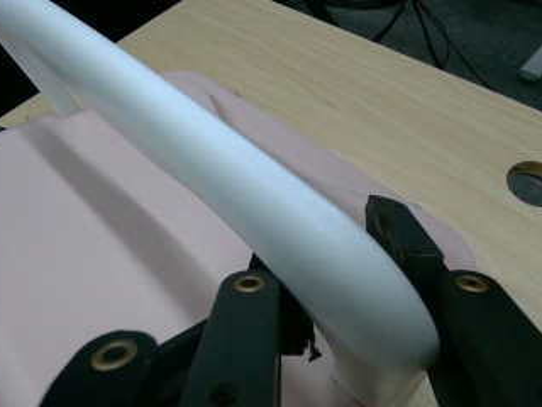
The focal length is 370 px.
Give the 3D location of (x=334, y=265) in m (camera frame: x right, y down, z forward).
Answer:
(0.012, 0.012, 0.069)

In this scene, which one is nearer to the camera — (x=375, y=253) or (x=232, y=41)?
(x=375, y=253)

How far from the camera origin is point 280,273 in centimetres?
7.6

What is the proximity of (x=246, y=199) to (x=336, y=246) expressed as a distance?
2.1 centimetres

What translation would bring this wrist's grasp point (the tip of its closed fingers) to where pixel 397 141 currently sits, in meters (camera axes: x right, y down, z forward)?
(0.107, -0.068, 0.248)

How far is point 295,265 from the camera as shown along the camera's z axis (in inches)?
2.86

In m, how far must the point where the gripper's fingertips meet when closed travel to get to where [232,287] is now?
0.047

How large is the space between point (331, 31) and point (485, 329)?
0.483m

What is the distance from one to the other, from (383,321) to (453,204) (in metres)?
0.281

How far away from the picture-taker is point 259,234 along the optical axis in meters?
0.076

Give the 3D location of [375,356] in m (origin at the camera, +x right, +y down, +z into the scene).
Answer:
(0.021, 0.030, 0.071)

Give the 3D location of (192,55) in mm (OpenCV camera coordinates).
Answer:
(-103, -197, 499)

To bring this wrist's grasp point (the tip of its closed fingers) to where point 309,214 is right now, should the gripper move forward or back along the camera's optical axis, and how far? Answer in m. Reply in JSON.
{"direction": "back", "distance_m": 0.038}

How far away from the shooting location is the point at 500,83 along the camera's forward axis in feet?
3.821

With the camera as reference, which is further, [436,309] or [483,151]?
[483,151]

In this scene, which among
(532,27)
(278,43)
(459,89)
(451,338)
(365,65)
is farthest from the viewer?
(532,27)

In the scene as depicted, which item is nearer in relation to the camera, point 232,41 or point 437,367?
point 437,367

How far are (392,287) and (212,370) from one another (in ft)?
0.118

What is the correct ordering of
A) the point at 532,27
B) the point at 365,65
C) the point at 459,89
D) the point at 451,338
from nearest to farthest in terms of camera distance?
the point at 451,338
the point at 459,89
the point at 365,65
the point at 532,27

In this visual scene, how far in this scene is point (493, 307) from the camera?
6.3 cm

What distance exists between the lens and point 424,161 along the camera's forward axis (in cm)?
34.0

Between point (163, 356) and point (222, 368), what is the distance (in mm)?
19

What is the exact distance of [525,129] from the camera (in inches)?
13.23

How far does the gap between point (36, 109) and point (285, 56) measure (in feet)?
1.076

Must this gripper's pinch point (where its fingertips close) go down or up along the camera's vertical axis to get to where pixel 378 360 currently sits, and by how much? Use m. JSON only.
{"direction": "down", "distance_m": 0.025}

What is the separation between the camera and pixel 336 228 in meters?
0.071

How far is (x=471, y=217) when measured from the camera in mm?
301
